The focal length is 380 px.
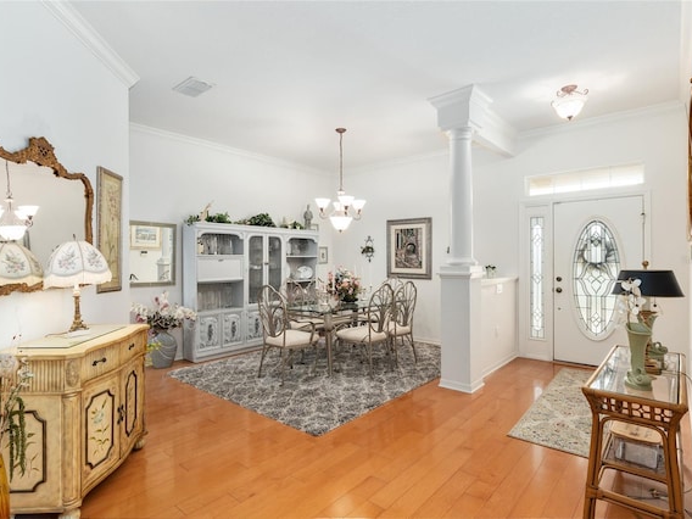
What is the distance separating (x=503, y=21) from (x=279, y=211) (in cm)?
451

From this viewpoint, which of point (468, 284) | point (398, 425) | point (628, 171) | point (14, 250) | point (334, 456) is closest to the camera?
point (14, 250)

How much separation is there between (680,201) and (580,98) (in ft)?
6.15

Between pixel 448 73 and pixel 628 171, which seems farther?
pixel 628 171

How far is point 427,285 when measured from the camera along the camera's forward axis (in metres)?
6.24

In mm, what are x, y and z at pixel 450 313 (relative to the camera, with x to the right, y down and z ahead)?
(1066, 556, 3980)

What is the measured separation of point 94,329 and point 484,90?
395 cm

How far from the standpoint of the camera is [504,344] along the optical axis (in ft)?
16.3

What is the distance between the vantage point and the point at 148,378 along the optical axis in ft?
14.0

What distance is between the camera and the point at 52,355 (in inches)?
75.0

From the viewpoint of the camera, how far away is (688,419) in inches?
131

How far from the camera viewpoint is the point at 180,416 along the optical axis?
3266mm

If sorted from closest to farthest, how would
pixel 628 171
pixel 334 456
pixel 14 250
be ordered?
pixel 14 250 < pixel 334 456 < pixel 628 171

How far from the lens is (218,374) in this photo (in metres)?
4.37

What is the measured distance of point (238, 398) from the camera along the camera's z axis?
3655mm

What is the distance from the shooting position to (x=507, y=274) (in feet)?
17.7

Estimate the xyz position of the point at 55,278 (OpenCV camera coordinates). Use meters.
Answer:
(-1.66, 0.11, 2.15)

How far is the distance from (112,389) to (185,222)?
10.5 ft

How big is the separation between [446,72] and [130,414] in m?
3.67

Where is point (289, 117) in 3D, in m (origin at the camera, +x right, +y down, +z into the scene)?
(-0.67, -1.66, 4.49)

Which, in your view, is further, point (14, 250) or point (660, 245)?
point (660, 245)

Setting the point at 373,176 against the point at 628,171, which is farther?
the point at 373,176

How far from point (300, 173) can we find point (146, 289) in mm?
3323
